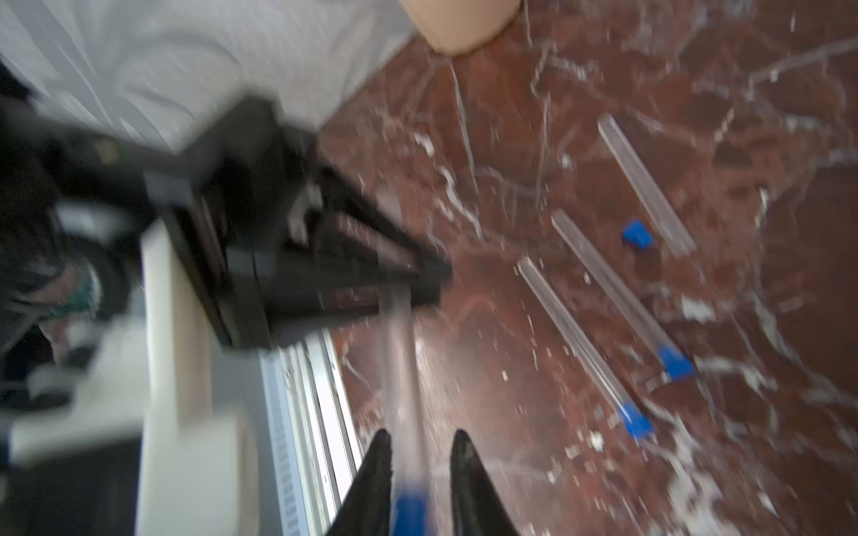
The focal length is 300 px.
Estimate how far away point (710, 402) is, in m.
0.219
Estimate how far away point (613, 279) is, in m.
0.266
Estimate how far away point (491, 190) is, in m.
0.354
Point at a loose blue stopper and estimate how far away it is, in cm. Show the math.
Position in the image: (638, 236)
Edge pixels: (626, 225), (649, 247)
Size in the image = sqrt((649 - 626)**2 + (247 - 225)**2) = 32 px
Physical size ~ 2.6 cm
Distance from the camera = focal length * physical size / size in the image = 300 * 2.6 / 32 = 24.4 cm
